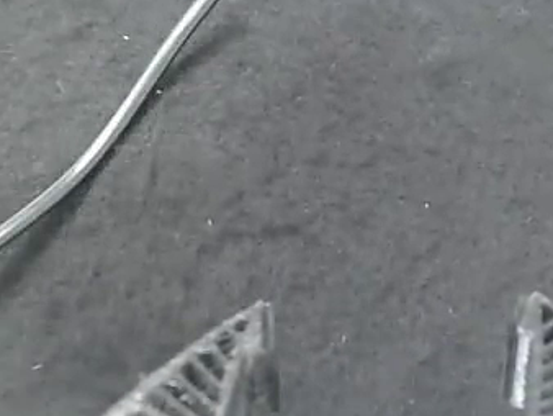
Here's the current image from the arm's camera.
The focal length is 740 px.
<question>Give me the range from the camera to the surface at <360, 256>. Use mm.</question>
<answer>191 millimetres</answer>
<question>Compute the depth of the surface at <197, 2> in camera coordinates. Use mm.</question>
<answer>232 millimetres</answer>
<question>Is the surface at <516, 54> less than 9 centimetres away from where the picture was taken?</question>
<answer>no</answer>
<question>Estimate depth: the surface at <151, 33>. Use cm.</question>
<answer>22.8 centimetres</answer>
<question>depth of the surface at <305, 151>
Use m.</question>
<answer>0.207 metres</answer>
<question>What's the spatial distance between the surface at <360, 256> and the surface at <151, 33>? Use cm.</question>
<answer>9.5 centimetres</answer>
